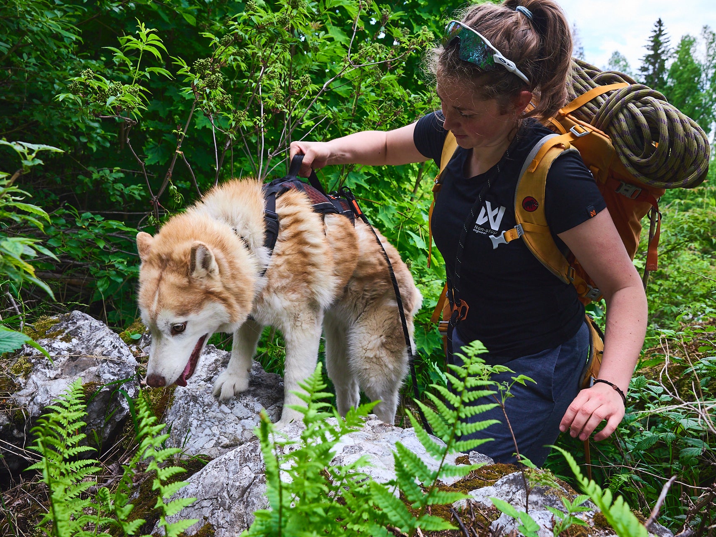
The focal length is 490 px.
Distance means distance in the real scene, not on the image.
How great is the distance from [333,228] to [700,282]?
533 cm

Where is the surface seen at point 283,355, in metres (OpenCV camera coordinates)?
(-0.62, 0.73, 4.17)

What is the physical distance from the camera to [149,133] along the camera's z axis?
14.9 feet

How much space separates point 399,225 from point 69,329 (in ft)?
9.00

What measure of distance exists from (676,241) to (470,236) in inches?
254

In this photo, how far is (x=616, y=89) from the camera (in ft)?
8.14

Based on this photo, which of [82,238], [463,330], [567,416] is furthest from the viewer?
[82,238]

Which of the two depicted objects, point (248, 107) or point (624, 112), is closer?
point (624, 112)

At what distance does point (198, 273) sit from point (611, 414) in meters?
2.24

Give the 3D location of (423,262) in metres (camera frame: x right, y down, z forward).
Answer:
(0.64, -0.06, 4.73)

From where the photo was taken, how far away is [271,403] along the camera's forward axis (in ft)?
11.1

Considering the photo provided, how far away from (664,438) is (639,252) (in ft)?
16.3

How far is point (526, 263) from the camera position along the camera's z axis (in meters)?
2.59

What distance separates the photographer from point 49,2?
3.30 metres

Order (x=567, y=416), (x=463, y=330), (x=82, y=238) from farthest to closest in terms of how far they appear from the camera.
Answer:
(x=82, y=238) > (x=463, y=330) > (x=567, y=416)

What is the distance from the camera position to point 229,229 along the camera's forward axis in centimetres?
315

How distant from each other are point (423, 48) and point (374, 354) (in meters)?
2.79

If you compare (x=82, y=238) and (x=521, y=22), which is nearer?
(x=521, y=22)

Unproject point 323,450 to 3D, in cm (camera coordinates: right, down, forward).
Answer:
(-8, 41, 113)

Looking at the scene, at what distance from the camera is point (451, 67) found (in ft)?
7.73

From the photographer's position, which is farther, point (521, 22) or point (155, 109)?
point (155, 109)

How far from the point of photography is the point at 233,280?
119 inches

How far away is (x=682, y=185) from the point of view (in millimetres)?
2220
